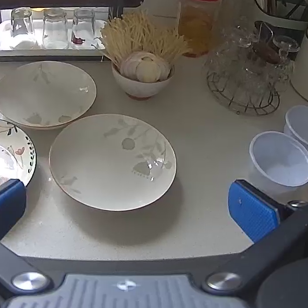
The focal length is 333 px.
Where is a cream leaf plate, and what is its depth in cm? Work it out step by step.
Position in the image: (113, 160)
Opposite edges: (49, 162), (176, 162)
Size in pixels = 176 - 49 = 127 px
Real size ≈ 18.5 cm
Distance = focal length · real size / size in pixels = 333 · 18.5 / 127 = 48.5 cm
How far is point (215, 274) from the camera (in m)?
0.062
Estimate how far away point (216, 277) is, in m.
0.061
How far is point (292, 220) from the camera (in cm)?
8.7
